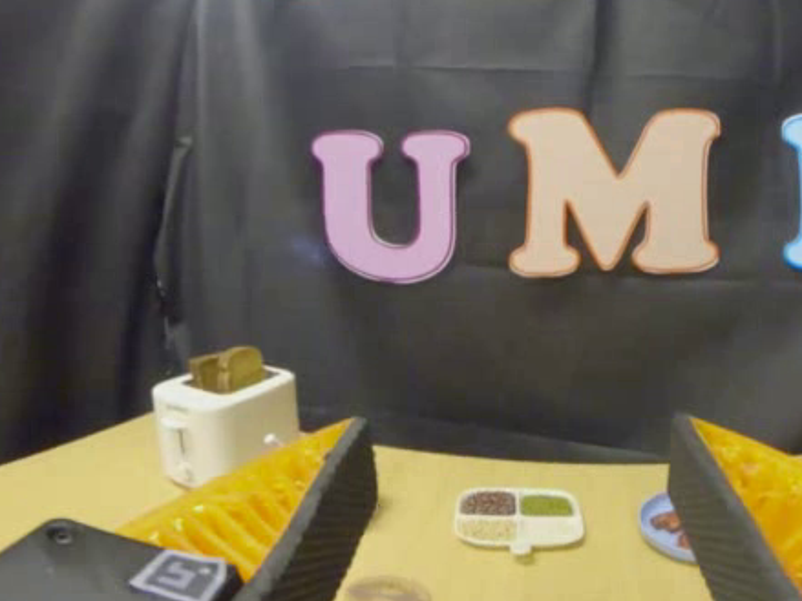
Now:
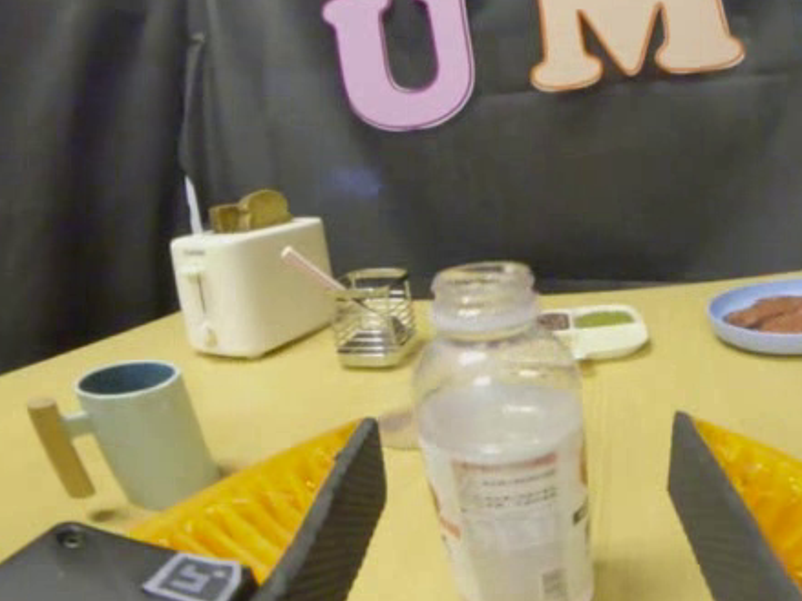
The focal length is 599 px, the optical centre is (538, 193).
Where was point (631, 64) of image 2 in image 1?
[607, 260]
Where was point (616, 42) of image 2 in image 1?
[597, 237]
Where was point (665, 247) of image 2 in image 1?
[612, 424]
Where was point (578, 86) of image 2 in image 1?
[553, 274]
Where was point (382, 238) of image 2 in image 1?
[344, 375]
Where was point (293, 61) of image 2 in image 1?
[277, 185]
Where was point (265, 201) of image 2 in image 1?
[243, 357]
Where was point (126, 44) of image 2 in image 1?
[113, 143]
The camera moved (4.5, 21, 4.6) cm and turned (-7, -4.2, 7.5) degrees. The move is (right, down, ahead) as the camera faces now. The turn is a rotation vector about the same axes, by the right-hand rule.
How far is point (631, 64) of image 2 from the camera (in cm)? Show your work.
In image 1: (607, 260)
Lens distortion: too large to triangulate
Depth by eye ~ 90.8 cm
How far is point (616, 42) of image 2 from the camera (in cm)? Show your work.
In image 1: (597, 237)
Lens distortion: too large to triangulate
Depth by eye ~ 91.1 cm
